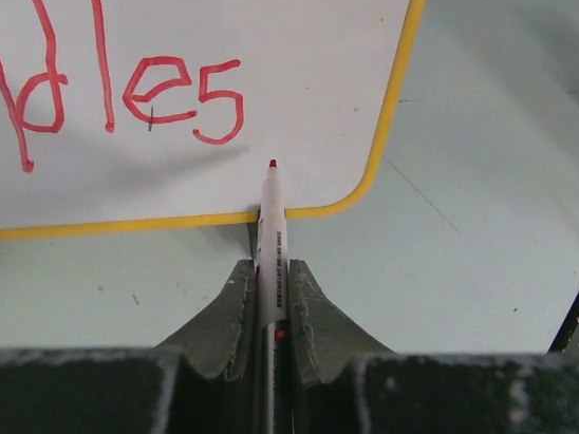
Does pixel 415,143 or pixel 467,426 sit farther from the camera? Return JSON.
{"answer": "pixel 415,143"}
Between pixel 467,426 and pixel 63,62, what's the distance? Report lengths in cm. Return JSON.
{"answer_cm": 16.7}
Is pixel 74,136 set back farther from the camera than pixel 424,196? Return JSON.
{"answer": false}
What's the depth to pixel 63,62? Report lengths in cm. Return JSON.
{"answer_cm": 15.5}
How far does the camera sit from pixel 184,136? Report lengths in cm. Return JSON.
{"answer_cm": 18.5}
